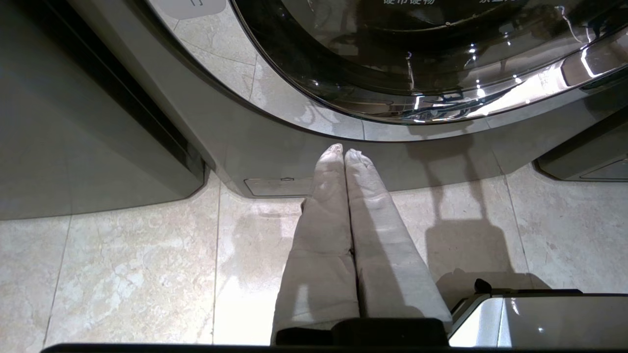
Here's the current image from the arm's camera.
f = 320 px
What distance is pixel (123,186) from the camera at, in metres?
Approximately 0.582 metres
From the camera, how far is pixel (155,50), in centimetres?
Approximately 27.0 centimetres
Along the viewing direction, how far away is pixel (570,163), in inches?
Approximately 26.1 inches
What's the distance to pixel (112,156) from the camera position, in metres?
Approximately 0.470 metres
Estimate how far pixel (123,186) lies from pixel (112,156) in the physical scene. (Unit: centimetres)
Approximately 13.1 centimetres
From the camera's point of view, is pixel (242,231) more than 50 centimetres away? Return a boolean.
True
